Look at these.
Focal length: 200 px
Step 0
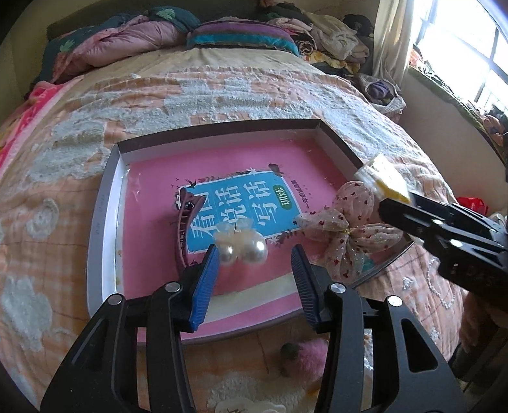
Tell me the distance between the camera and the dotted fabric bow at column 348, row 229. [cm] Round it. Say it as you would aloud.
Eighteen centimetres

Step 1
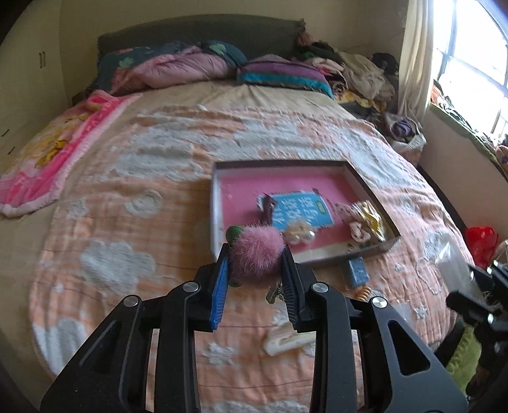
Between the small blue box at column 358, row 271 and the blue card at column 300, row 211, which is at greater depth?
The blue card

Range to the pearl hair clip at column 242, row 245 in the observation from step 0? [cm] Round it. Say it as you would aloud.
Fifteen centimetres

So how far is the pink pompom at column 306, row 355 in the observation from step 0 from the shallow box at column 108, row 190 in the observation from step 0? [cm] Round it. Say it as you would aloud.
Twenty-four centimetres

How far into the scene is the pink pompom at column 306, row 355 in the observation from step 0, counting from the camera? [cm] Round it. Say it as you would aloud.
Eleven centimetres

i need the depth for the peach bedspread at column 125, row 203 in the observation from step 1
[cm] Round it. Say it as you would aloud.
Thirty-two centimetres

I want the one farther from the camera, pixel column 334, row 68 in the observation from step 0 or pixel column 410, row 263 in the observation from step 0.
Pixel column 334, row 68 in the observation from step 0

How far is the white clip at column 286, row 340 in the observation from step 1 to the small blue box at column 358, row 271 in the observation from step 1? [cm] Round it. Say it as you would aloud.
Fourteen centimetres

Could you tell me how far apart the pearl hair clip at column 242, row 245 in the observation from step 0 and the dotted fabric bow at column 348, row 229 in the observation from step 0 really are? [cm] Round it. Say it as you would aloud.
Ten centimetres

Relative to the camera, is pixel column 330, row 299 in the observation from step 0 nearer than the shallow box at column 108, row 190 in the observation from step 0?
Yes

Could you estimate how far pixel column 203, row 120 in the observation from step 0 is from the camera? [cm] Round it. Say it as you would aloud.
Thirty centimetres

